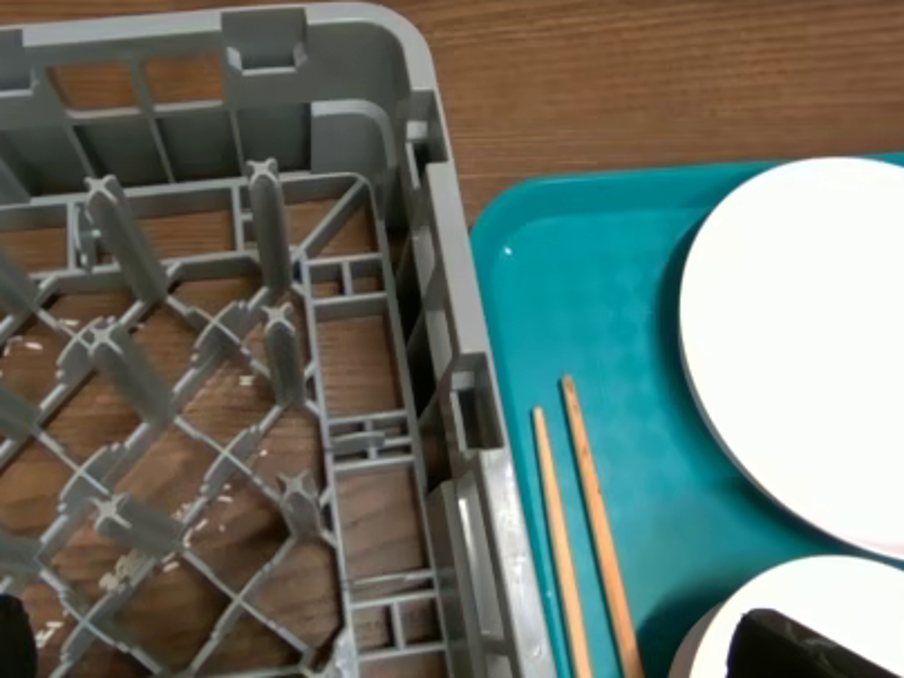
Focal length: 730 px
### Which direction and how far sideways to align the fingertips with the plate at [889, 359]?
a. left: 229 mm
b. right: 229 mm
b.

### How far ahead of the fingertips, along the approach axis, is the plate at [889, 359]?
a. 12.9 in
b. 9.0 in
b.

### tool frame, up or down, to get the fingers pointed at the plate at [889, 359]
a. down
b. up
a.

